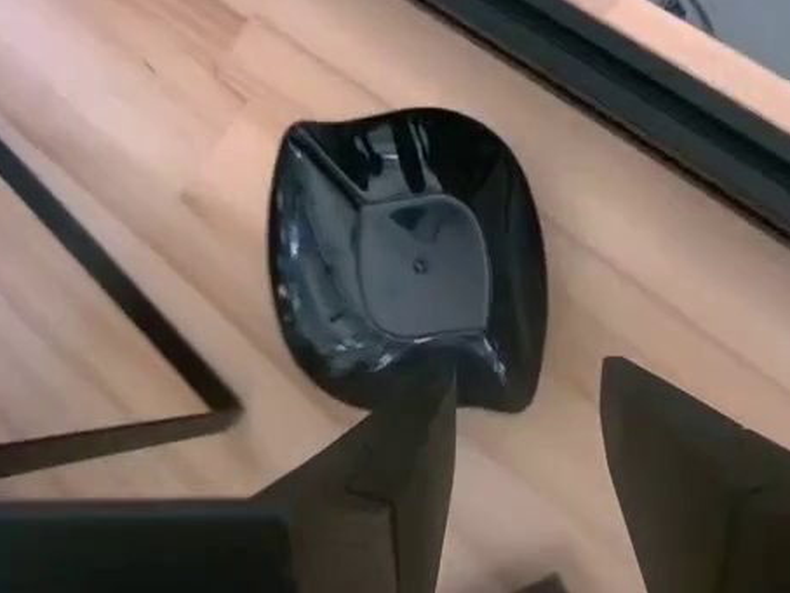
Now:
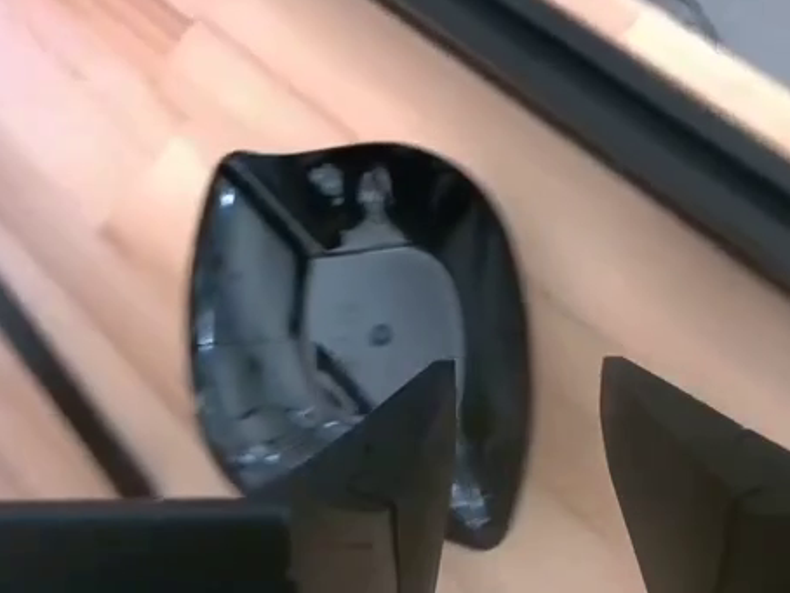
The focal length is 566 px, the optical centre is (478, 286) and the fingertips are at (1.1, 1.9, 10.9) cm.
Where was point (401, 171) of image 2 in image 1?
[436, 134]
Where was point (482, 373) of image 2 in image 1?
[507, 291]
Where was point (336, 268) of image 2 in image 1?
[384, 212]
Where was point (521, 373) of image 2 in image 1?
[539, 293]
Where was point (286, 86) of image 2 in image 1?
[330, 67]
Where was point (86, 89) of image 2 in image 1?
[156, 79]
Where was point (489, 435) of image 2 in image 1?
[514, 336]
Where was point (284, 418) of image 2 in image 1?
[360, 323]
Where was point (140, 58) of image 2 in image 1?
[202, 51]
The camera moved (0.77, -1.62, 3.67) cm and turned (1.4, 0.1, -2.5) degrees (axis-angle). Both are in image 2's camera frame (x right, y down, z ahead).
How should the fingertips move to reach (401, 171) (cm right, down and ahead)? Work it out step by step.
Same point in image 1: (436, 134)
Lens distortion: small
With the camera's turn undone = (436, 134) rotated by (-1.4, -0.1, 2.5) degrees = (442, 147)
Disparity in x = 442 - 401 = 41 px
Pixels from centre = 442 - 478 = -36 px
Depth = (focal length * move right - pixels from centre * move ahead) / disparity = (566 * 0.77 - (-36) * 3.67) / 41 = (435.82 - (-132.12)) / 41 = 567.94 / 41 = 13.9 cm
Right of the camera = (x - centre x) * depth / focal length = (401 - 478) * 13.9 / 566 = -1.9 cm
Down from the camera = (y - centre y) * depth / focal length = (171 - 286) * 13.9 / 566 = -2.8 cm
Offset = (right, down, depth) - fingertips = (-1.9, -2.8, 13.9) - (1.1, 1.9, 10.9) = (-3.0, -4.7, 3.0) cm
Is that point where the fingertips would close? no
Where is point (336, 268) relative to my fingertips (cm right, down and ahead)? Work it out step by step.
Same point in image 1: (384, 212)
Lens distortion: small
With the camera's turn undone = (384, 212) rotated by (-1.4, -0.1, 2.5) degrees = (386, 222)
Disparity in x = 386 - 336 = 50 px
Pixels from centre = 386 - 478 = -92 px
Depth = (focal length * move right - pixels from centre * move ahead) / disparity = (566 * 0.77 - (-92) * 3.67) / 50 = (435.82 - (-337.64)) / 50 = 773.46 / 50 = 15.5 cm
Right of the camera = (x - centre x) * depth / focal length = (336 - 478) * 15.5 / 566 = -3.9 cm
Down from the camera = (y - centre y) * depth / focal length = (268 - 286) * 15.5 / 566 = -0.5 cm
Offset = (right, down, depth) - fingertips = (-3.9, -0.5, 15.5) - (1.1, 1.9, 10.9) = (-5.0, -2.4, 4.6) cm
Is that point where the fingertips would close? no
